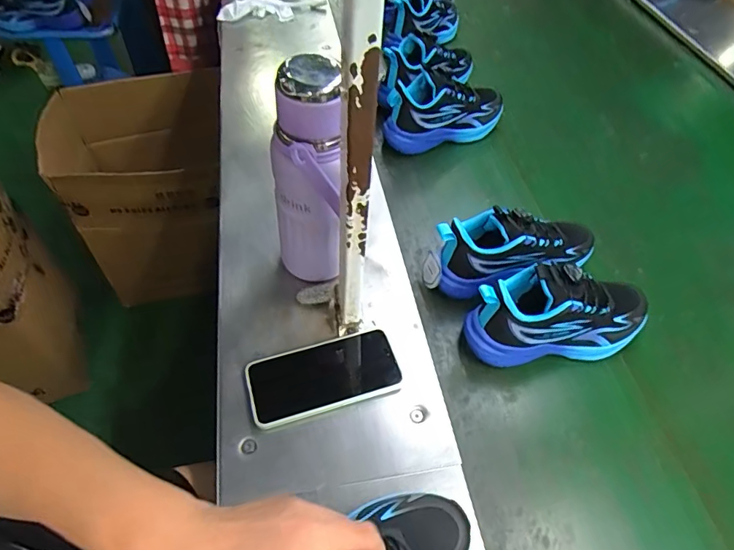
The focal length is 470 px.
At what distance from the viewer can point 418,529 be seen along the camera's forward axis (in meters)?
0.39

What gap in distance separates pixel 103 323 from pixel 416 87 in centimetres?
112.3

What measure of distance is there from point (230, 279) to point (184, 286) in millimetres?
823

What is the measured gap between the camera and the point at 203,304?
138.8cm

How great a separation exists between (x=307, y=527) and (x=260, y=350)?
280 mm

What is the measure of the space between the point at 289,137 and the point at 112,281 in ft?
3.41

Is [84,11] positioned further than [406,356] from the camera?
Yes

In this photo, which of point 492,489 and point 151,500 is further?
point 492,489

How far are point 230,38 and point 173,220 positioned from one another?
427 millimetres

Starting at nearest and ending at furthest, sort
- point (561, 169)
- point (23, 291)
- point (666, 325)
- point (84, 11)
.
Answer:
point (666, 325)
point (561, 169)
point (23, 291)
point (84, 11)

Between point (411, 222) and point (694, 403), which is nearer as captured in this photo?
point (694, 403)

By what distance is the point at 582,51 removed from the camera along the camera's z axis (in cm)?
117.6

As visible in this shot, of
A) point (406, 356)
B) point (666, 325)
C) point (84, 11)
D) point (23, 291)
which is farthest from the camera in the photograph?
point (84, 11)

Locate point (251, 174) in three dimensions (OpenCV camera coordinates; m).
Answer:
(-0.177, -0.154, 0.725)

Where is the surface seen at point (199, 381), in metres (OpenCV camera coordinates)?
(-0.483, 0.307, 1.355)

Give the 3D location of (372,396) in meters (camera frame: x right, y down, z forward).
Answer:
(0.006, 0.132, 0.508)

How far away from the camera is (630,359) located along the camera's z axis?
1.899ft

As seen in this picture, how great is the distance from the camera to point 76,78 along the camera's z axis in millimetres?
1303

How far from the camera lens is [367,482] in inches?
18.05

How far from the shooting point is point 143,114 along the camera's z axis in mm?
1224

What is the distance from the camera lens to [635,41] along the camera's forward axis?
118.8 cm

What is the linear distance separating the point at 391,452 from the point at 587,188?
54.0 cm

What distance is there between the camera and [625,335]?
56.2 cm
